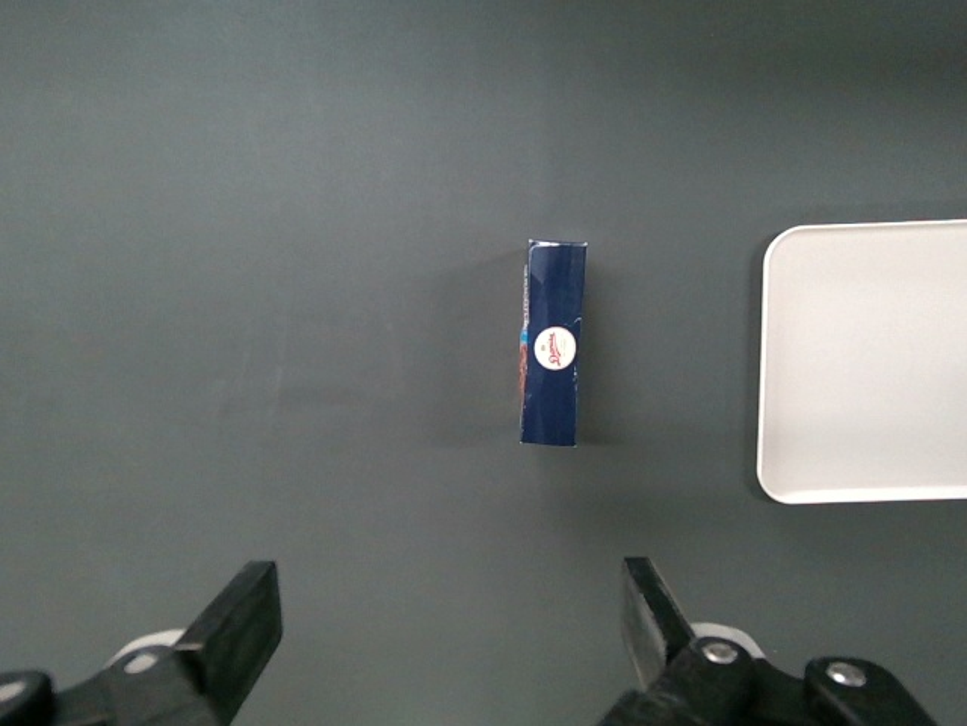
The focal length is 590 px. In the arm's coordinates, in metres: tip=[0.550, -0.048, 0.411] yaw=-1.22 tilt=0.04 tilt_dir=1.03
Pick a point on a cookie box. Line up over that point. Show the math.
Cookie box: at (552, 344)
Spot straight below the gripper: (484, 370)
Offset right in the image ≈ 0.054 m
Offset up in the image ≈ 0.035 m
Image right, in the arm's axes = (cos(yaw), sin(yaw)) = (cos(-1.22), sin(-1.22)) = (0.344, -0.939)
Image up, in the arm's axes = (-sin(yaw), cos(yaw)) = (0.939, 0.344)
Move = offset right × image right + offset up × image up = 0.054 × (0.344, -0.939) + 0.035 × (0.939, 0.344) = (0.051, -0.039) m
New position = tip + move = (0.550, -0.048) + (0.051, -0.039) = (0.601, -0.087) m
Distance to move = √(0.051² + (-0.039)²) = 0.064 m
Lined up to begin with (within 0.02 m)? 0.064 ≥ 0.02, so no
